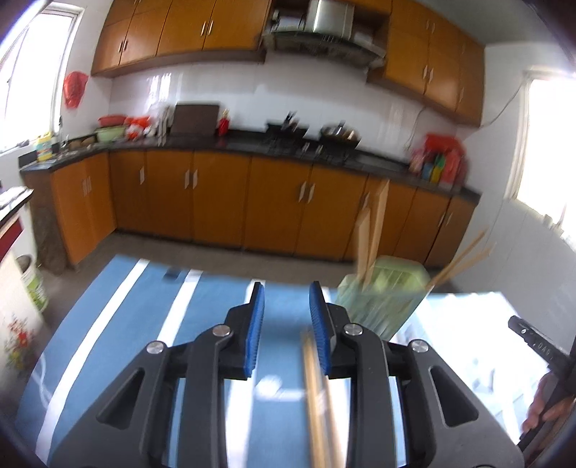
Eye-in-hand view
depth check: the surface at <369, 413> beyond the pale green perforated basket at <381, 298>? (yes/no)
No

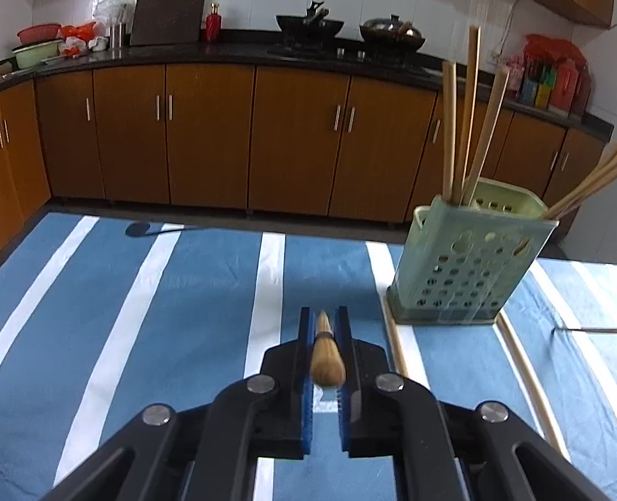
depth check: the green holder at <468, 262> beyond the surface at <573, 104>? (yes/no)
No

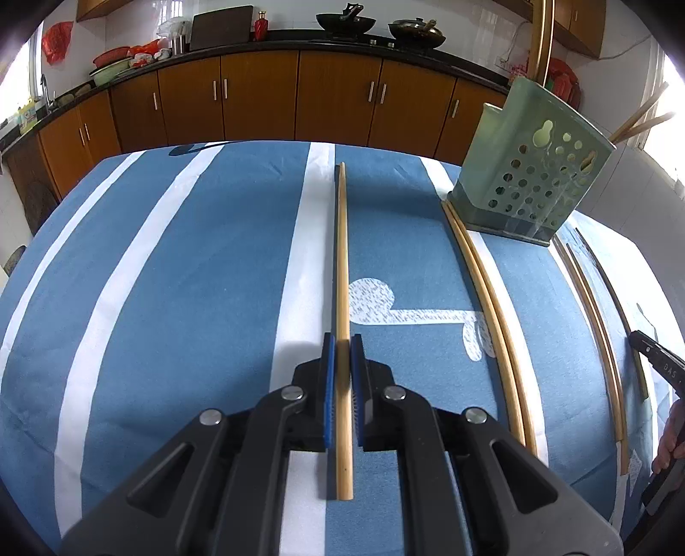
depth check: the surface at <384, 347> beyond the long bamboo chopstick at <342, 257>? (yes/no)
No

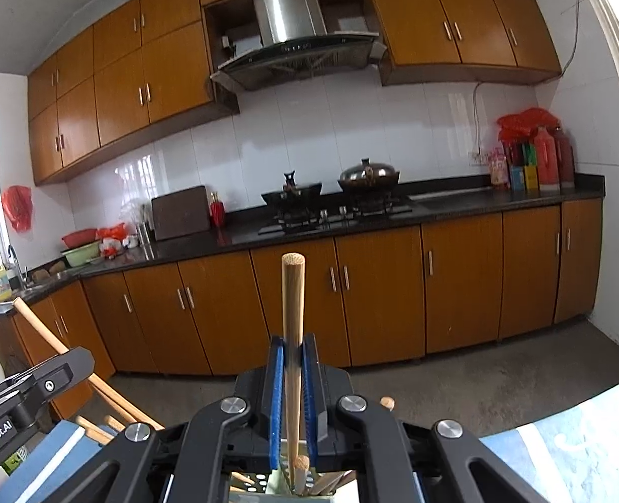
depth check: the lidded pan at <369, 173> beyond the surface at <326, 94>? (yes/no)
No

